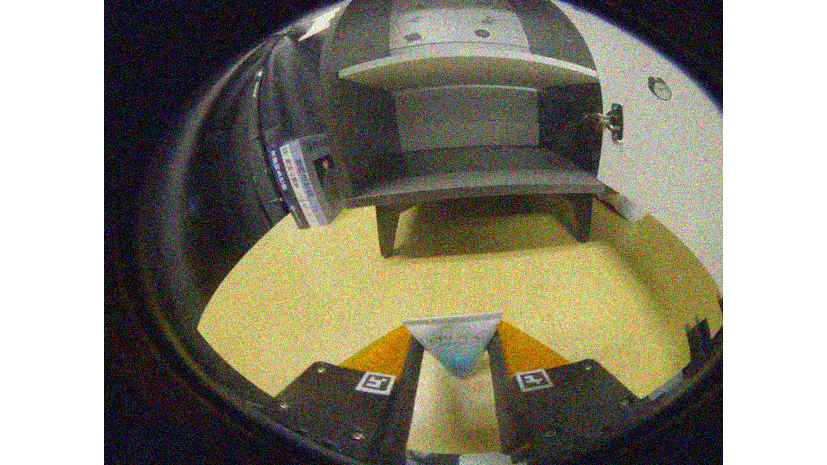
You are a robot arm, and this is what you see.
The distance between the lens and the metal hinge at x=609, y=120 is 13.2 cm.
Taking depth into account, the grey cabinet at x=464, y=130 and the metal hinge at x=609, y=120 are 35.6 cm apart.
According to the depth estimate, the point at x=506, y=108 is 39.1 cm from the camera.
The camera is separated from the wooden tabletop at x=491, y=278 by 26.5 cm.
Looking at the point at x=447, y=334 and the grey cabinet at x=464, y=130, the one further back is the grey cabinet at x=464, y=130.
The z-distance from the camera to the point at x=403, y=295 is 27.4 cm.
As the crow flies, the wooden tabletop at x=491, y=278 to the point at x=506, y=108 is 44.9 cm.
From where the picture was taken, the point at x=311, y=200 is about 48.1 cm away.
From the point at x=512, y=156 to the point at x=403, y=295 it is 32.8 cm.
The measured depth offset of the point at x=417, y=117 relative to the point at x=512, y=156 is 10.9 cm.
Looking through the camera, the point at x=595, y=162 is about 21.6 cm away.
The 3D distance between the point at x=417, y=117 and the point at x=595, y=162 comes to 40.0 cm.
